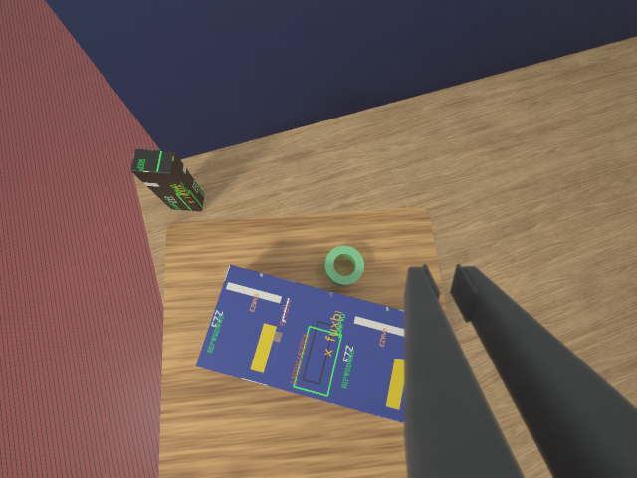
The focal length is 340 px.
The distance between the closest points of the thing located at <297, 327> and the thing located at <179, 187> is 11.2 centimeters.
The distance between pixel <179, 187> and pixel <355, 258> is 25.4 centimeters.
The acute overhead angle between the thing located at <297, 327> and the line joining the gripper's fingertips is 15°.
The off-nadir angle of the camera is 16°.
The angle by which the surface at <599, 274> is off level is 0°.
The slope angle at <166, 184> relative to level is 90°.
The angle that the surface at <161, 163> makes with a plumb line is 90°.
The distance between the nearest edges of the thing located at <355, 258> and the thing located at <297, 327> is 2.0 centimeters.
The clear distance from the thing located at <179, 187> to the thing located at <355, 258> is 20.1 centimeters.
